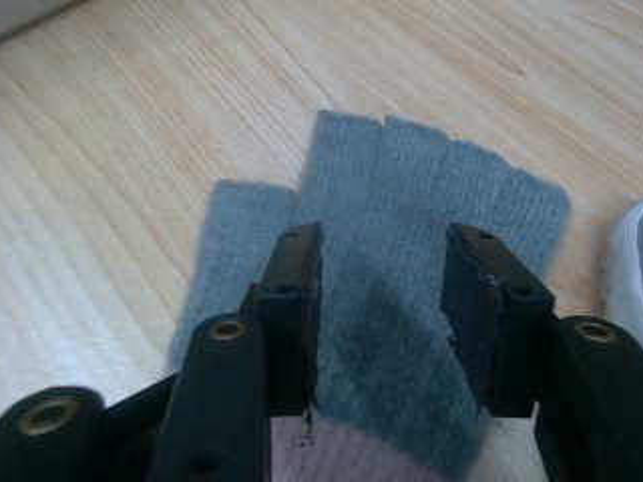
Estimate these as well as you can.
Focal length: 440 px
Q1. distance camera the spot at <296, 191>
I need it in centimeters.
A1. about 14 centimeters

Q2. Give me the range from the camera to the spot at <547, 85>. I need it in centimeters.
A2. about 17 centimeters

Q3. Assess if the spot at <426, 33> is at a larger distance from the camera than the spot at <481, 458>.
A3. yes

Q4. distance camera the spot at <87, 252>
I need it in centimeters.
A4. about 15 centimeters

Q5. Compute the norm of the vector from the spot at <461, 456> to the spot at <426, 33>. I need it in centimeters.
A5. about 17 centimeters

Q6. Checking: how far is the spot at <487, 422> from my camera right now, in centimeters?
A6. about 10 centimeters

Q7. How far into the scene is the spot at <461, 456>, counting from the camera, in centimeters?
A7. about 10 centimeters

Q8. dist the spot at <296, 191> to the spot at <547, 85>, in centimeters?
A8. about 11 centimeters

